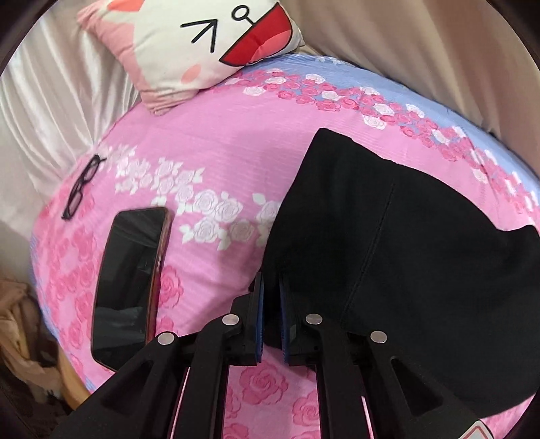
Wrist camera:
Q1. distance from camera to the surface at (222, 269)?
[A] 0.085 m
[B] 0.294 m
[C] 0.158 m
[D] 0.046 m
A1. [C]

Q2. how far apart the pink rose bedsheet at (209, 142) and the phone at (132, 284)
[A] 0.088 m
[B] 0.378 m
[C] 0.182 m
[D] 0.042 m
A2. [C]

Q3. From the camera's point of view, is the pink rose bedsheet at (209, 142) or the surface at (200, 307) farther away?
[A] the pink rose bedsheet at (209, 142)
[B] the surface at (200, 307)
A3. [A]

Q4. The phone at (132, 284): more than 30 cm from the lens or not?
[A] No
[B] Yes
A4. [A]

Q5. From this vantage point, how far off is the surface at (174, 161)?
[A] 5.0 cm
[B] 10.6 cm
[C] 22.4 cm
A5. [C]

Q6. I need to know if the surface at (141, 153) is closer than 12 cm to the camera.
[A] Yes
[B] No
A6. [B]

